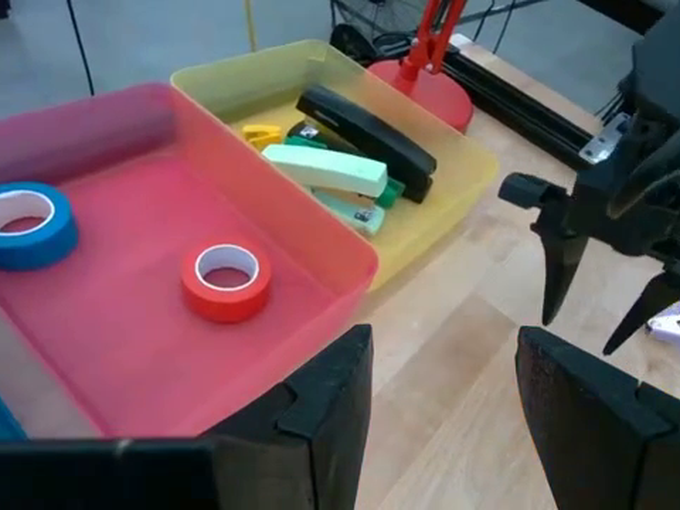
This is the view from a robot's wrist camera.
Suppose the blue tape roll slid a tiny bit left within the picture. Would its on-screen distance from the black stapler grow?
Yes.
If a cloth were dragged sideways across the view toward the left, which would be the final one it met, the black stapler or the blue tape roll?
The blue tape roll.
